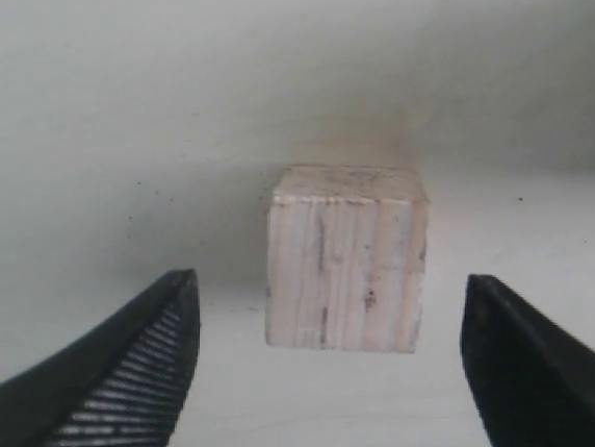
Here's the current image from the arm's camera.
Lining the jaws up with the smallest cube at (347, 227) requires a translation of 0.4 cm to the right and 0.2 cm up.
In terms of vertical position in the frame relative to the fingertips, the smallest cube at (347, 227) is further up.
